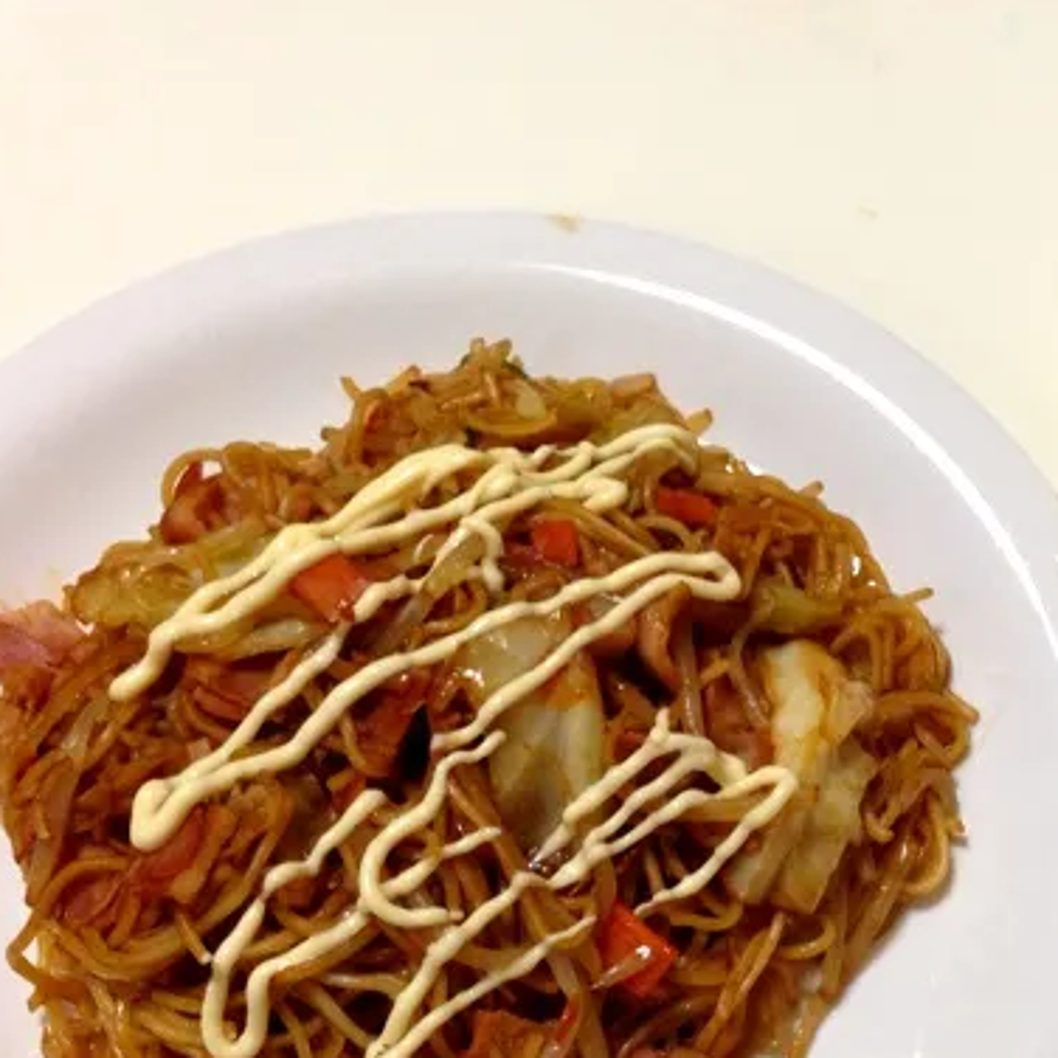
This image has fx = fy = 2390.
Across, is the mayonnaise drizzle @ (x=448, y=752) bigger than 7 cm? (Y/N)

Y

Tell me how far into the scene the mayonnaise drizzle @ (x=448, y=752) sits, measured from the camera.

About 44.0 cm from the camera.

